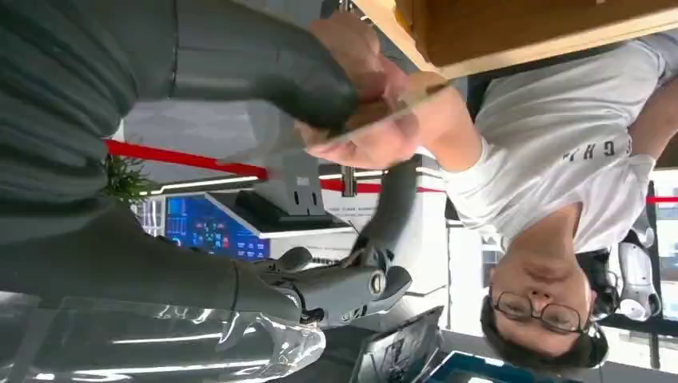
Operator: is the camera less than 40 centimetres away from pixel <548, 230>
Robot: no
Operator: distance from camera to pixel <414, 261>? Roughly is fine. Write numbers in words.
Robot: five hundred three centimetres
Operator: What's the range from the camera to pixel <480, 206>? Roughly is fine. Write numbers in words.
Robot: seventy centimetres
Operator: checking depth order, pixel <498, 77> or pixel <177, 108> nearer the camera?
Robot: pixel <498, 77>
Operator: How distant is pixel <548, 230> from pixel <480, 206>? Roughly is fine. Write numbers in words.
Robot: fourteen centimetres
Operator: What's the distance to pixel <580, 30> from the camera position? Roughly is fine. Write numbers in words.
Robot: eighteen centimetres
Operator: What's the depth of pixel <500, 131> in this frame? Roughly is fine. Write numbers in words.
Robot: seventy-four centimetres
